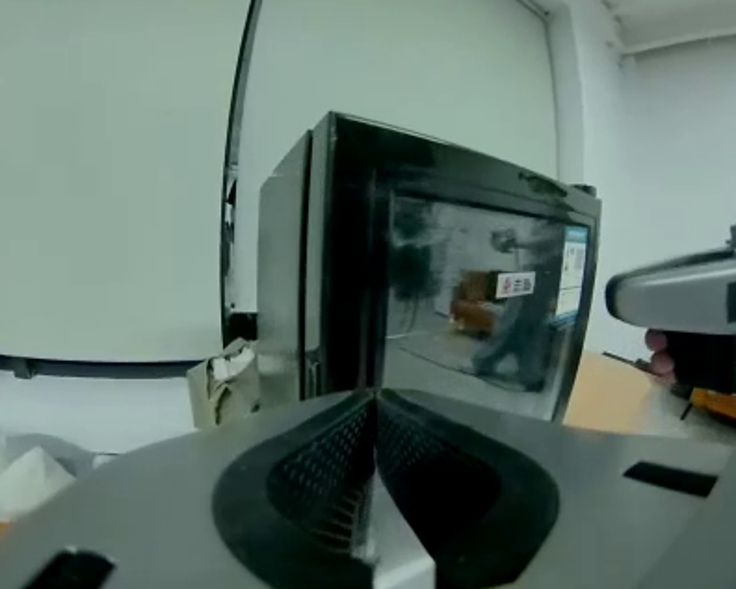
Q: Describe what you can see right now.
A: A gripper's jaws are in front of a dark, boxy appliance with a reflective front, with pale boards behind it and part of a hand near a grey device on the right.
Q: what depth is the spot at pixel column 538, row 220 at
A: Maybe 0.233 m.
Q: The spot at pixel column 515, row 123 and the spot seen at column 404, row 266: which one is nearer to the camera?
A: It looks like the spot seen at column 404, row 266 is nearer.
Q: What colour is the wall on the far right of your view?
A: The wall on the far right is white.
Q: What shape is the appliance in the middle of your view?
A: Boxy and rectangular
